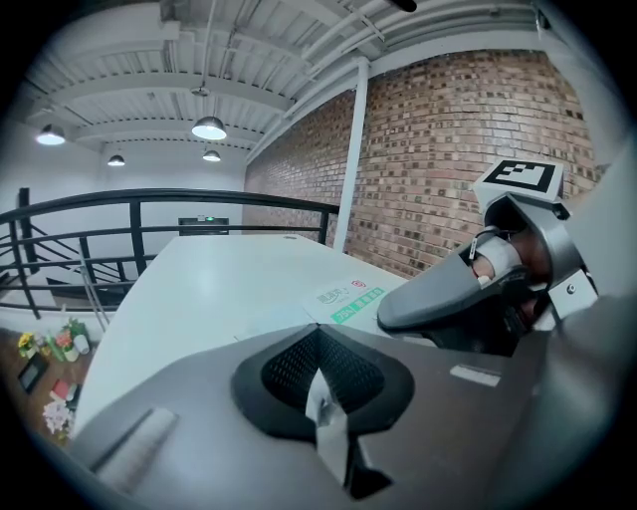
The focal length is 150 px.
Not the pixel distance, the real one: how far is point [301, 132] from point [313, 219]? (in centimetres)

148.6

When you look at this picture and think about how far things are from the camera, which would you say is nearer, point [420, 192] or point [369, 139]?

point [420, 192]

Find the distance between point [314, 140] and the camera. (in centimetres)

174.0

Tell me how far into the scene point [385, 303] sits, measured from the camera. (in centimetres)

11.0

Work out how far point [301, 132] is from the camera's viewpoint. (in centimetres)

198.9

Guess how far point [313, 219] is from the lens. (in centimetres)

183.4

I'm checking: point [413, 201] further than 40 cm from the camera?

Yes.

